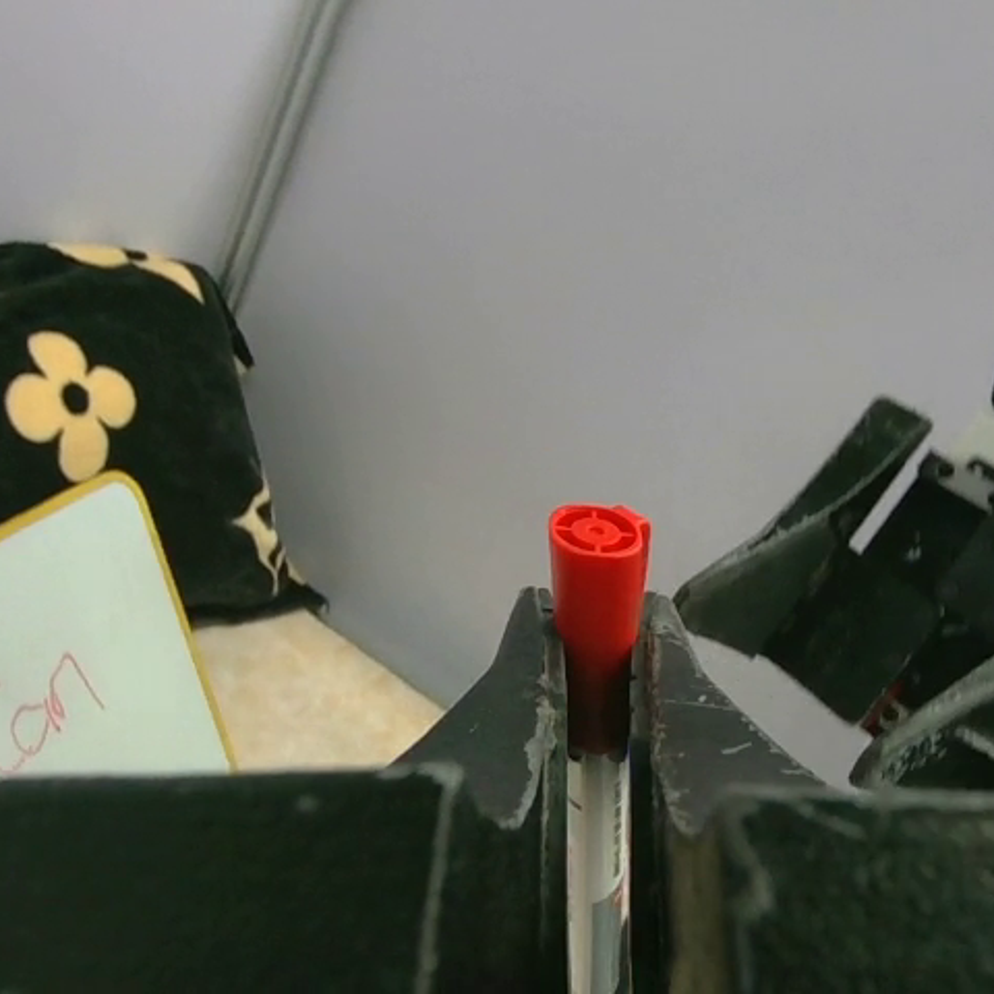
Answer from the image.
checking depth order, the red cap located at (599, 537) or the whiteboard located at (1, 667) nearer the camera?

The red cap.

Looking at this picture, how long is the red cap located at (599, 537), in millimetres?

Around 34 millimetres.

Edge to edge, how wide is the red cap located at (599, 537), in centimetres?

Around 1 centimetre.

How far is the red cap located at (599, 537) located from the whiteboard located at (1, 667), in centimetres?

Around 45 centimetres.

